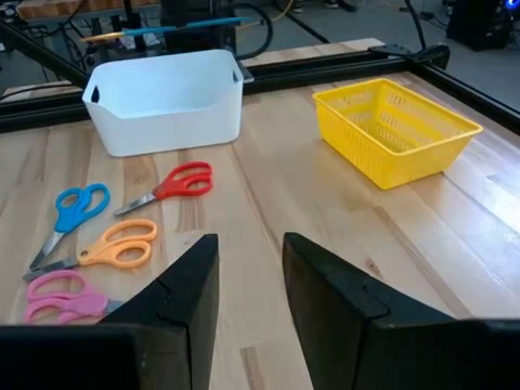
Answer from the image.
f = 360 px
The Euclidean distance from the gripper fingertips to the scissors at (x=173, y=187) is 0.30 meters.
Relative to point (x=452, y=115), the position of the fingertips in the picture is lower.
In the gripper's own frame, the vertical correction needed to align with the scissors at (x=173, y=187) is 0.08 meters down.
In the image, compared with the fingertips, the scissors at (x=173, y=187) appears higher.
